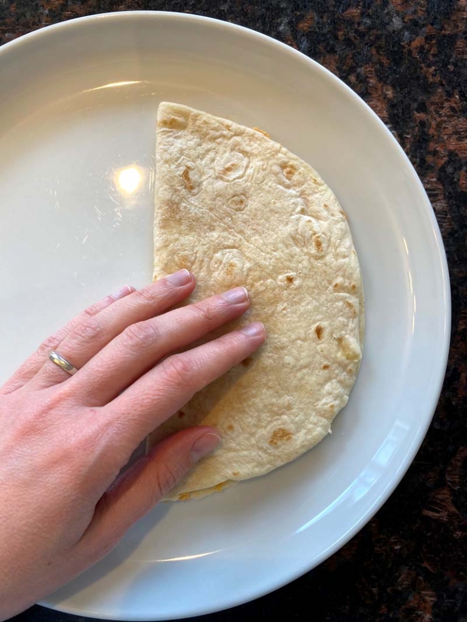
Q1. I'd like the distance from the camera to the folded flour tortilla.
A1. 307 mm

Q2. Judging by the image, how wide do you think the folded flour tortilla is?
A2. 100 mm

